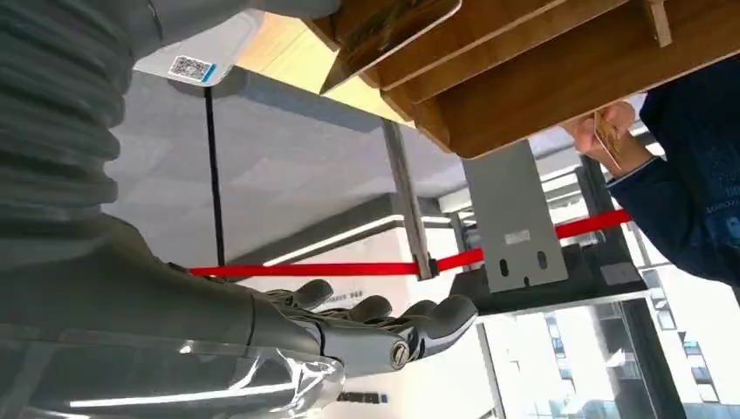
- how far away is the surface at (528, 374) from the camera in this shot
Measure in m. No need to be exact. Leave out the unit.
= 3.48
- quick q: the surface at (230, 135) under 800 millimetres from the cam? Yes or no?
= no
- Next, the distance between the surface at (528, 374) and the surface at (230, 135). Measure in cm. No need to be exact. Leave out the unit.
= 328
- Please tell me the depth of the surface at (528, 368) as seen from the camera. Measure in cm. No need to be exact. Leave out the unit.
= 349
